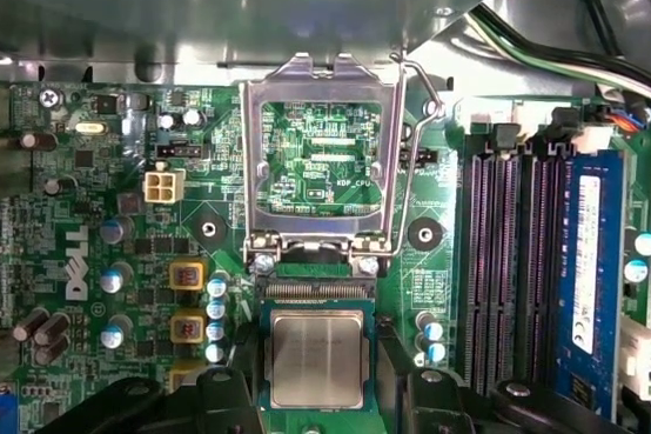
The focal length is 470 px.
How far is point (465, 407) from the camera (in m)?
0.104
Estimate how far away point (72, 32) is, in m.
0.122
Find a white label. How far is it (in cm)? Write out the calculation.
Pixel: (586, 258)
Edges: (582, 348), (590, 176)
Span in pixels = sqrt((590 - 582)^2 + (348 - 176)^2) = 172 px
Actual span: about 5.3 cm
Distance from the camera = focal length * actual span / span in pixels = 470 * 5.3 / 172 = 14.5 cm
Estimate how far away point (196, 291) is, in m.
0.160
